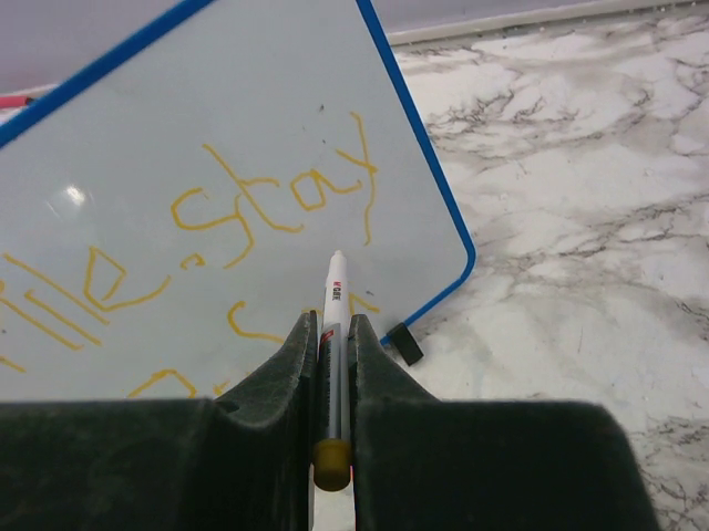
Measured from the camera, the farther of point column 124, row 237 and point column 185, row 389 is point column 185, row 389.
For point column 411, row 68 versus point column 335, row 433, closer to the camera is point column 335, row 433.
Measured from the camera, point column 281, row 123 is 7.6 in away.
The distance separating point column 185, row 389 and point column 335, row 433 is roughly 6.7 in.
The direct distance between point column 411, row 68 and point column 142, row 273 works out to 13.3 in.
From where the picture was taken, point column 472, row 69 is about 15.8 in away.
